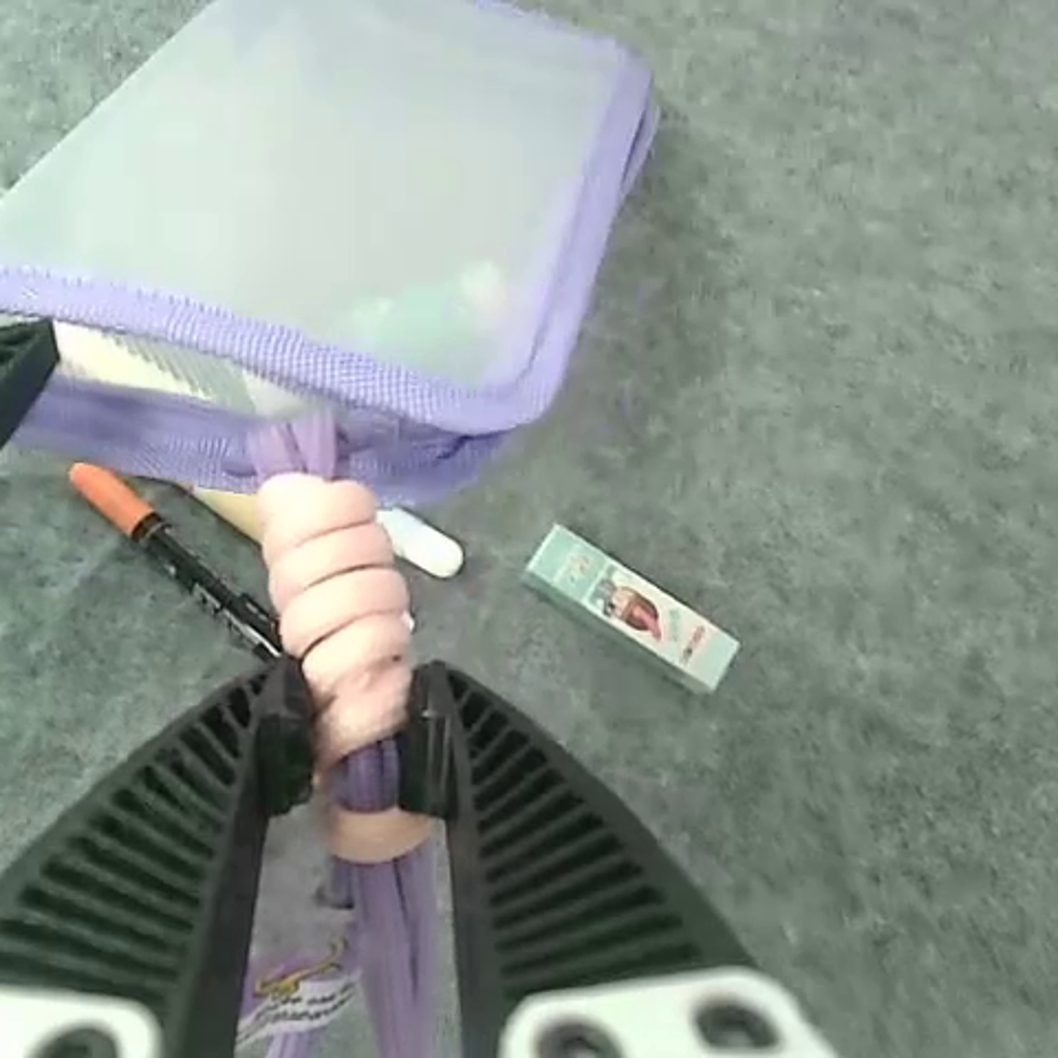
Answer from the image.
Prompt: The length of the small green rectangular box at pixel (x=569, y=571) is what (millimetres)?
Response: 59 mm

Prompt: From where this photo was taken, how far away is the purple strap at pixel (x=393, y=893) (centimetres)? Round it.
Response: 13 cm

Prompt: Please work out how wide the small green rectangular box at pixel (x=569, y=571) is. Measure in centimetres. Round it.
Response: 2 cm

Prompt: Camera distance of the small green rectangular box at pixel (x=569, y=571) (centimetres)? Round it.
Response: 27 cm

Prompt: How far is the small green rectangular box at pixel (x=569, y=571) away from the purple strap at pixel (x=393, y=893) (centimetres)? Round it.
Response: 15 cm

